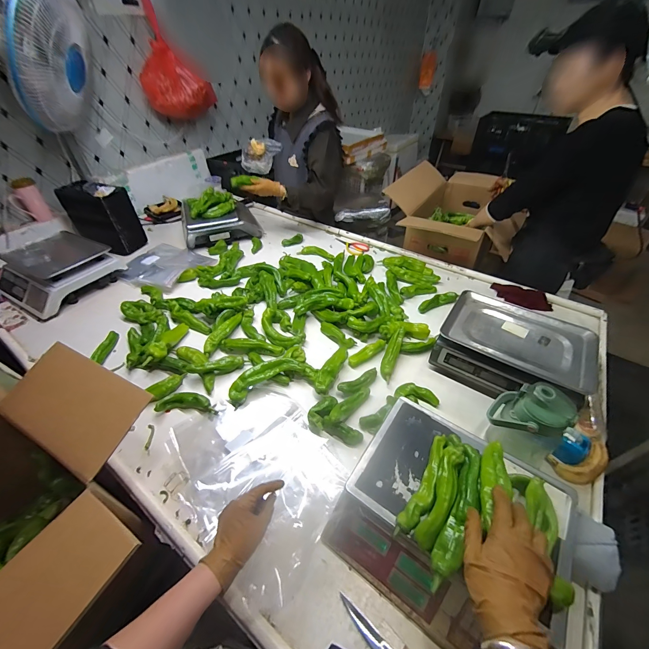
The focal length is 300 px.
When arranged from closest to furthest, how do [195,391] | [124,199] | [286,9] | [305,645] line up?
[305,645], [195,391], [124,199], [286,9]

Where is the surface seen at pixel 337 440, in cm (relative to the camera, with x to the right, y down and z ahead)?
(2.8, 26.2, 66.9)

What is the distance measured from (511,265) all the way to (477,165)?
1611mm

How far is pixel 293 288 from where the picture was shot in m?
1.018

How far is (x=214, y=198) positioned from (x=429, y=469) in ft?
4.164

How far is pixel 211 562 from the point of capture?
40.4 centimetres

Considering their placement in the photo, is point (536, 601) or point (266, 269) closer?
point (536, 601)

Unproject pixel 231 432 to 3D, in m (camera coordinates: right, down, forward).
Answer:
(-0.212, 0.247, 0.681)

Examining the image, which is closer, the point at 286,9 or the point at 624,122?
the point at 624,122

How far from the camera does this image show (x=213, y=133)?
1.663 m

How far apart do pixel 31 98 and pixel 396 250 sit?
1290 millimetres

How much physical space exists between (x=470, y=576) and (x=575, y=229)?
43.11 inches

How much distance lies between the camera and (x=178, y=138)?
153.9 centimetres

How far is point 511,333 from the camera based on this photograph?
77.6cm

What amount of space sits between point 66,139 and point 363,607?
1783 millimetres

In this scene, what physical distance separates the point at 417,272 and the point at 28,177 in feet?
5.116

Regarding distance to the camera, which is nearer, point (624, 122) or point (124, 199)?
point (624, 122)

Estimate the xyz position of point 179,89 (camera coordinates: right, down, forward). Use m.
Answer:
(-0.645, -1.048, 1.323)

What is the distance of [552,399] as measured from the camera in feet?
1.758

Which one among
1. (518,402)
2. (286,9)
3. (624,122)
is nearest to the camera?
(518,402)

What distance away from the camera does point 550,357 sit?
27.90 inches

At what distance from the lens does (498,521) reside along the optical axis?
365mm

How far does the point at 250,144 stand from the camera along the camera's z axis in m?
1.253
